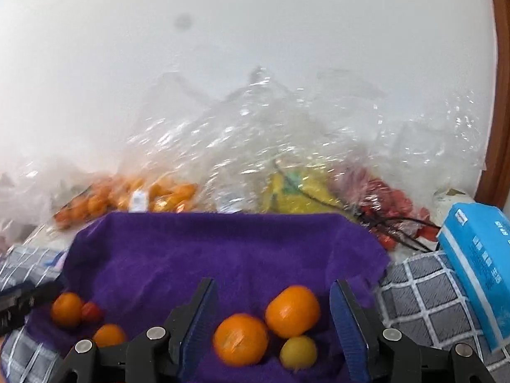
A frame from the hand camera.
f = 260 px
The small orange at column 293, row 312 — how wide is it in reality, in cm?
4.4 centimetres
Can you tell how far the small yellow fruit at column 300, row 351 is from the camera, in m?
0.171 metres
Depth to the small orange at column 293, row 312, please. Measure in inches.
7.3 inches
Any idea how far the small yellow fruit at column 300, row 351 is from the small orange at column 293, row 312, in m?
0.031 metres
